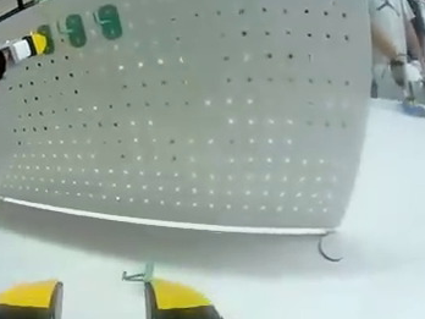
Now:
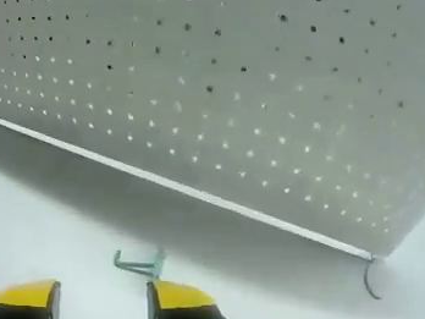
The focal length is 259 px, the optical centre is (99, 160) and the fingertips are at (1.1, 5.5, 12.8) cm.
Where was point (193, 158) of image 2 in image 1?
[176, 189]
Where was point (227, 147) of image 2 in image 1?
[196, 176]
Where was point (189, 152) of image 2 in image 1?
[171, 186]
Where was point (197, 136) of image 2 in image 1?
[173, 174]
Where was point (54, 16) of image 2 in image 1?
[47, 113]
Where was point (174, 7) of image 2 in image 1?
[136, 94]
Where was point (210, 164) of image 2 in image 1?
[188, 190]
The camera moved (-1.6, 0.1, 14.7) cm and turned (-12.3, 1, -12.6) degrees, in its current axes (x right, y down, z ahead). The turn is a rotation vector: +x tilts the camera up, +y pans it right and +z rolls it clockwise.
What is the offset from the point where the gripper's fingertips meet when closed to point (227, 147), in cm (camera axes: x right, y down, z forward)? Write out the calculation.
Same point in image 1: (196, 176)
Lens distortion: too large to triangulate
Depth by eye ~ 22.6 cm
Right of the camera ~ 12.2 cm
Down from the camera ~ -1.3 cm
From the fingertips = (right, down, depth) - fingertips = (12.2, -1.3, 22.6) - (1.1, 5.5, 12.8) = (11.1, -6.8, 9.8) cm
If I closed now, would that point be between the fingertips? no
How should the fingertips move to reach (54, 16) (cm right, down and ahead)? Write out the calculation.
Same point in image 1: (47, 113)
Lens distortion: too large to triangulate
Depth by eye ~ 25.0 cm
Right of the camera ~ -5.0 cm
Down from the camera ~ -15.9 cm
From the fingertips = (right, down, depth) - fingertips = (-5.0, -15.9, 25.0) - (1.1, 5.5, 12.8) = (-6.1, -21.4, 12.2) cm
If I closed now, would that point be between the fingertips? no
